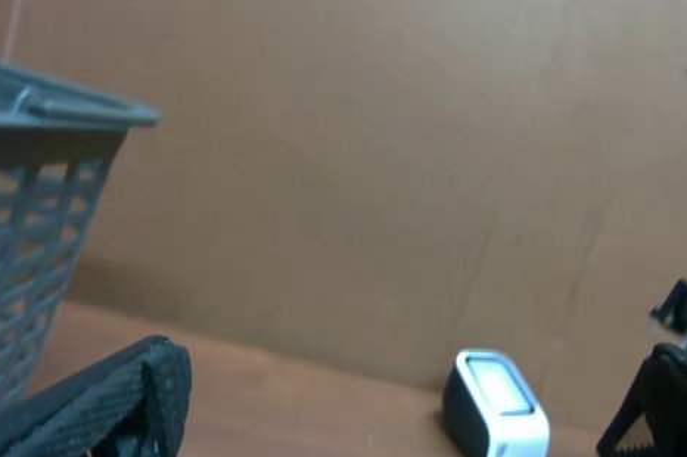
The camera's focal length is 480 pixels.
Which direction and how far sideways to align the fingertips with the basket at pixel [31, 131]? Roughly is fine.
183 millimetres to the left to line up with the basket at pixel [31, 131].
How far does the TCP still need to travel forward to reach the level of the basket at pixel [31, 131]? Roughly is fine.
I'd say 147 millimetres.
